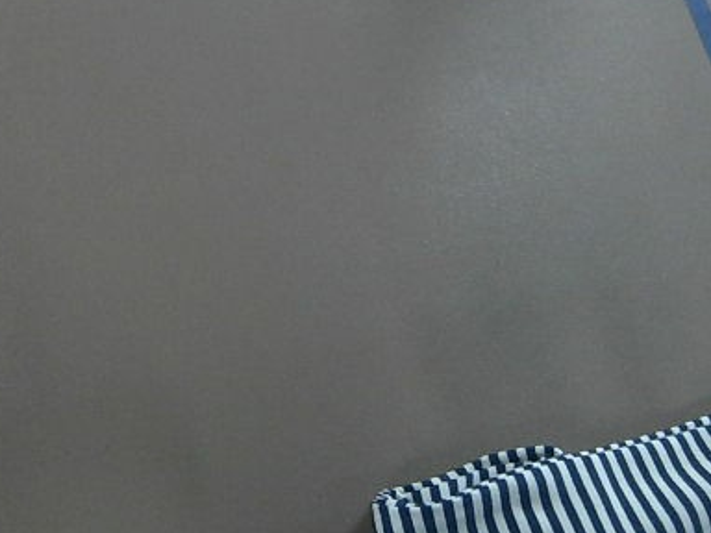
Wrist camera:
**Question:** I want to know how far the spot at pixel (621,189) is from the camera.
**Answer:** Approx. 0.331 m.

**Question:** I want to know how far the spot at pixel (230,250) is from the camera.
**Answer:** Approx. 0.301 m.

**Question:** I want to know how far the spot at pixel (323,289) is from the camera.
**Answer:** Approx. 0.302 m.

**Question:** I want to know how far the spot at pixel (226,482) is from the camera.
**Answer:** Approx. 0.278 m.

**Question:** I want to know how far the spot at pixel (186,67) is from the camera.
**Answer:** Approx. 0.321 m.

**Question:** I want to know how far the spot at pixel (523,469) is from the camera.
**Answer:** Approx. 0.278 m.

